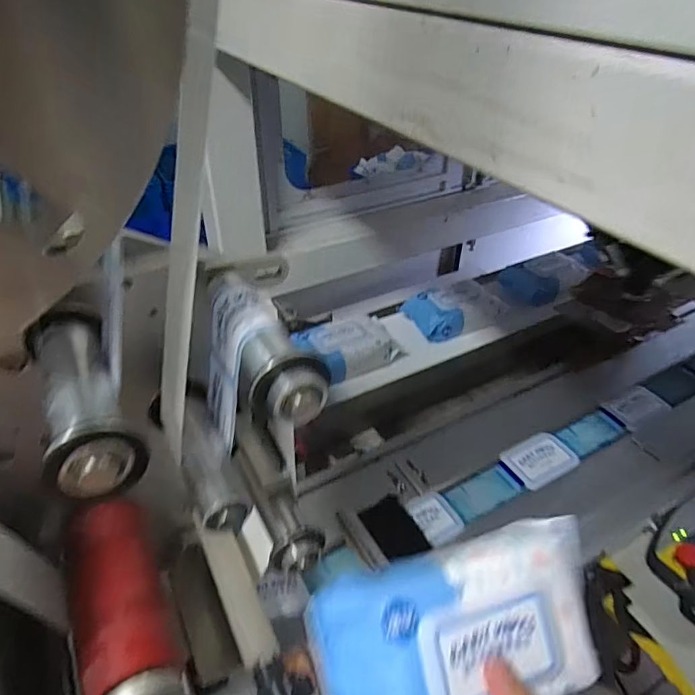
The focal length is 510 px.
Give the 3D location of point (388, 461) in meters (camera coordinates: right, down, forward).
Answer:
(0.054, 0.151, 0.675)

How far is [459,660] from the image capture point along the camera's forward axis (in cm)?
29.7

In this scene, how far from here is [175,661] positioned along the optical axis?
0.338 meters

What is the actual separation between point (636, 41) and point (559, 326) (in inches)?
33.42

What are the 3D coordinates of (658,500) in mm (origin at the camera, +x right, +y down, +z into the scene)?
(394, 193, 644)

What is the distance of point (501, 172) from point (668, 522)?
527 millimetres

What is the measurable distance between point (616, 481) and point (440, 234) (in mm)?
780

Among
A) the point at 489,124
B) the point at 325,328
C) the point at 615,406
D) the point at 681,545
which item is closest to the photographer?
the point at 489,124

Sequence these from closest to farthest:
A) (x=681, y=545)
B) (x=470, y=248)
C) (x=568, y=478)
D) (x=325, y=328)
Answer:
(x=681, y=545) < (x=568, y=478) < (x=325, y=328) < (x=470, y=248)

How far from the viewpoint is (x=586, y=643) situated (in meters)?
0.333

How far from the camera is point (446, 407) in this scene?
0.963 metres

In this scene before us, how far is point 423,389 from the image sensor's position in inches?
39.84

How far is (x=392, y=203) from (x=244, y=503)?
103.3 centimetres

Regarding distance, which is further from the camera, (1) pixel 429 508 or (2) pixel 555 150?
(1) pixel 429 508

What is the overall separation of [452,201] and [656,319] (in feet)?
1.775

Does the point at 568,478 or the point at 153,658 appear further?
the point at 568,478

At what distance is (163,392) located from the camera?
33.0 centimetres

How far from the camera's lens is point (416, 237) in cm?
127.1

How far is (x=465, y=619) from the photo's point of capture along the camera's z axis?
0.306 metres

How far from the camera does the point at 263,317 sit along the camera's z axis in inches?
11.33

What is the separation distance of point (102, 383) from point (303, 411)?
10.0 centimetres

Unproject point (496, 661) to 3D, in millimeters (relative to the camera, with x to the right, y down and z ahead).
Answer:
(87, 184, 299)

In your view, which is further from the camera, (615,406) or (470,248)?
(470,248)
